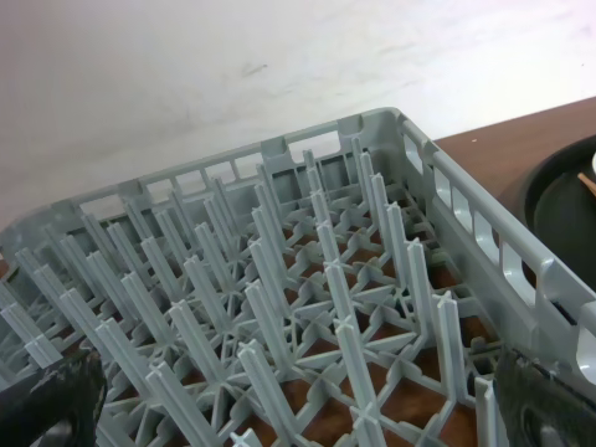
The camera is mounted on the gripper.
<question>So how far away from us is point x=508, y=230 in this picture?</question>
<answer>9.0 in</answer>
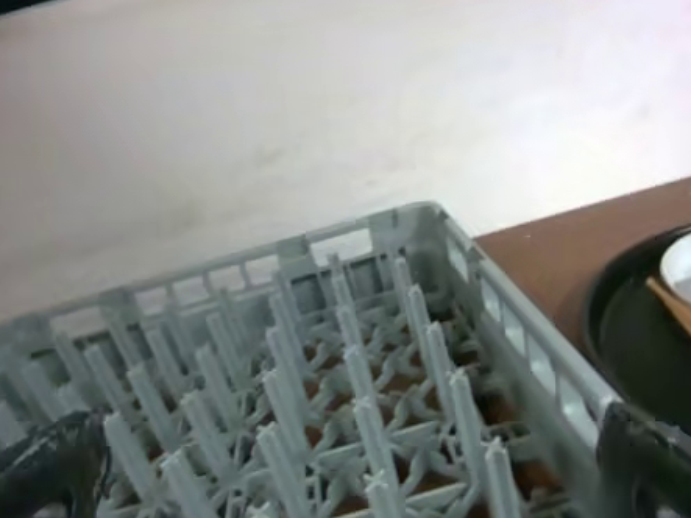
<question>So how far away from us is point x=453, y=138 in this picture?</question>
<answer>23.5 in</answer>
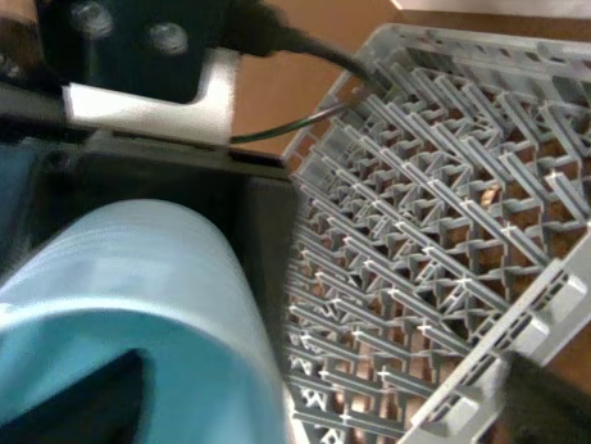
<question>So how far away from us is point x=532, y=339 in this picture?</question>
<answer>11.8 in</answer>
